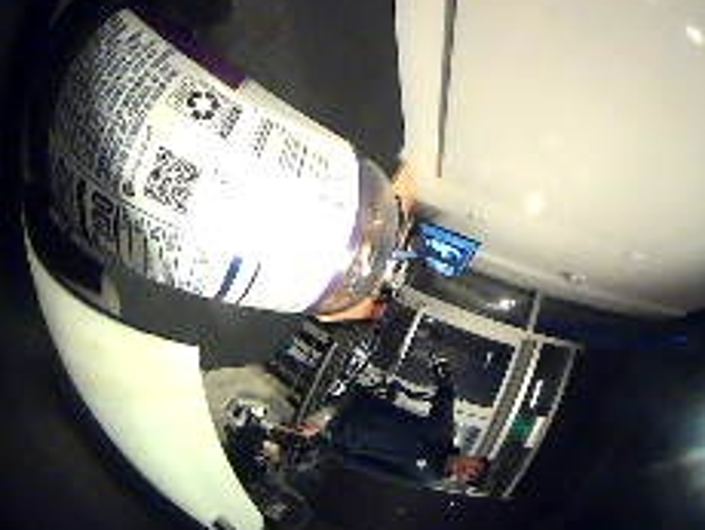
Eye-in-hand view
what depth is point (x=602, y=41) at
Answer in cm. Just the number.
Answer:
12.9
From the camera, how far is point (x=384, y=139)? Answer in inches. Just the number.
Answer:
26.4
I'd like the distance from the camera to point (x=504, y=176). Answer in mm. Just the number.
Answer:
751
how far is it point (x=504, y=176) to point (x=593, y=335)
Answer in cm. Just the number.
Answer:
278.9
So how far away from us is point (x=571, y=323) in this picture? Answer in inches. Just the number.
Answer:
84.2
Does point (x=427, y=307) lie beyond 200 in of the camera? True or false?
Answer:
false
